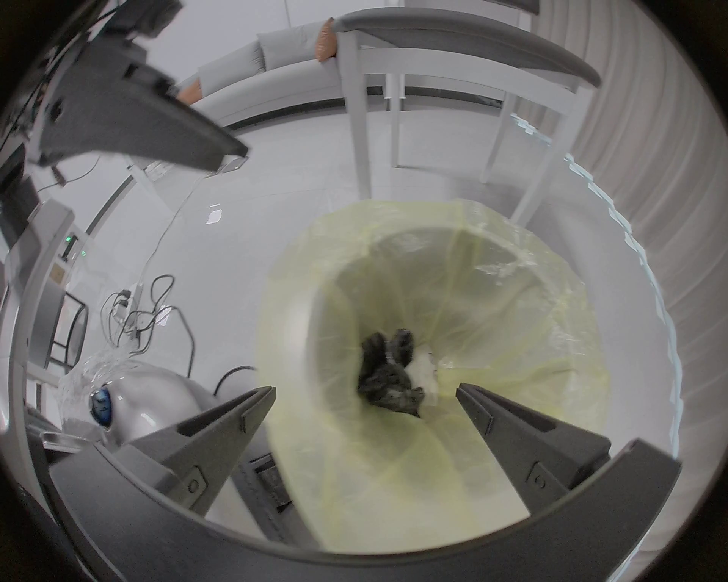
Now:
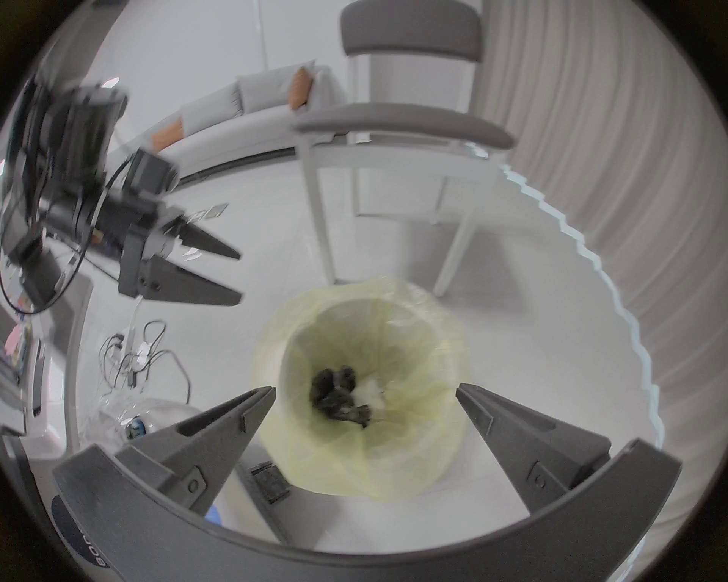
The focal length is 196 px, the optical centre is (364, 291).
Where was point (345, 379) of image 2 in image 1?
[400, 349]
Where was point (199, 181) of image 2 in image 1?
hidden
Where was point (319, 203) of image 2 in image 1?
[365, 124]
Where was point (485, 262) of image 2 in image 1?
[541, 231]
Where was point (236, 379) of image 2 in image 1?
[246, 343]
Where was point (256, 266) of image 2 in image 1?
[277, 215]
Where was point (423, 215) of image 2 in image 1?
[471, 173]
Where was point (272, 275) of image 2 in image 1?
[296, 225]
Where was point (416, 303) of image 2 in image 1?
[517, 242]
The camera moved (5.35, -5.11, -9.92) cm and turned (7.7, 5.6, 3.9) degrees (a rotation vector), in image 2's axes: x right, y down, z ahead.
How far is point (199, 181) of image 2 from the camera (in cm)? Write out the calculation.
Match in image 1: hidden, so can't triangulate
Depth by eye ≈ 135.1 cm
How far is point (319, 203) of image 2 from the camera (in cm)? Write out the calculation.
Match in image 1: (365, 124)
Lens distortion: too large to triangulate
Depth by eye ≈ 40.3 cm
